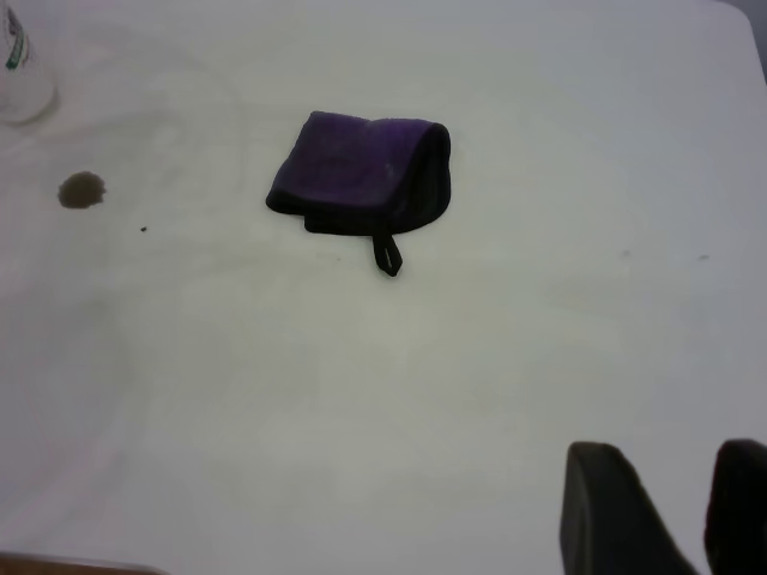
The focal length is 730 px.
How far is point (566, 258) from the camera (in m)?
0.551
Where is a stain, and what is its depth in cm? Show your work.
Pixel: (83, 191)
Edge pixels: (59, 190), (104, 190)
Apparent size = 104 − 59 = 45 px
Real size ≈ 3.6 cm
Distance from the camera = focal length × real size ÷ apparent size = 730 × 3.6 ÷ 45 = 58.4 cm
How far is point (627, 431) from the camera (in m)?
0.483
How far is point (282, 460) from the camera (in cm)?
47.4
